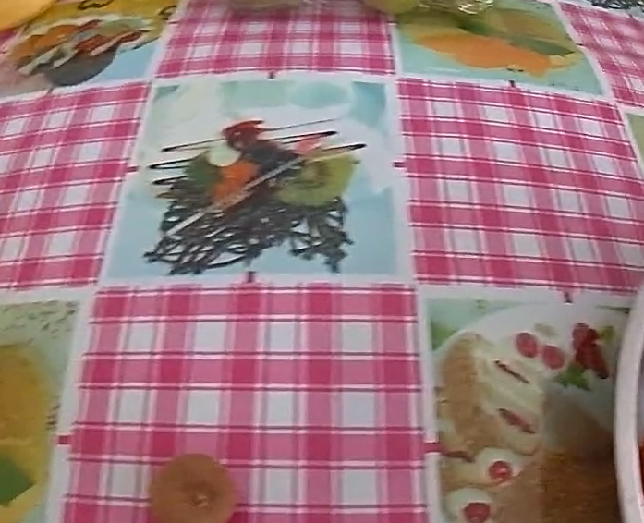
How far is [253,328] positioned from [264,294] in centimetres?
1.5

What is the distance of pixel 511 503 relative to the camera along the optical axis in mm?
167

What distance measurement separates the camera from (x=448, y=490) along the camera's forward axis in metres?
0.171

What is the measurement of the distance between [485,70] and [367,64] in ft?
0.209

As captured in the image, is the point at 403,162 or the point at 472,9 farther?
the point at 472,9

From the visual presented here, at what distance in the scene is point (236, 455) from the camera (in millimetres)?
177

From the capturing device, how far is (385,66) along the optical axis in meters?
0.288

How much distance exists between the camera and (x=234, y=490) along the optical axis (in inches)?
6.30

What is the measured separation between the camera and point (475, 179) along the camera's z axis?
0.245 metres

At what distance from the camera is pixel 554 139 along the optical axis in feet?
0.864

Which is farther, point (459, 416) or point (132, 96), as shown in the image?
point (132, 96)

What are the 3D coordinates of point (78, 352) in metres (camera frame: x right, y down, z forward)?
(-0.092, 0.031, 0.198)

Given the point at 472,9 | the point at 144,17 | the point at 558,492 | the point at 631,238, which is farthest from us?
the point at 144,17

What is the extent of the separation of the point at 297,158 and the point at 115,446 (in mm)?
143

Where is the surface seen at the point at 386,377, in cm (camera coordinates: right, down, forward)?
(2.2, 4.0, 19.3)

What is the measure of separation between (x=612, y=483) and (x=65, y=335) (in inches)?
8.28

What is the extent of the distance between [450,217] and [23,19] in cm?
31.6

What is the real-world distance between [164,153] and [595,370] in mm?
206

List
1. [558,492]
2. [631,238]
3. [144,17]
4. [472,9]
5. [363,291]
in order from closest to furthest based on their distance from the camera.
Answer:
[558,492], [363,291], [631,238], [472,9], [144,17]

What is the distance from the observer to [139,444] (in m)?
0.179

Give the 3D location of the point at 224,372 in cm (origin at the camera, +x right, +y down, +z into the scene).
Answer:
(-3.4, 3.8, 19.4)

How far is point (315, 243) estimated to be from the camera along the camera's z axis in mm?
225
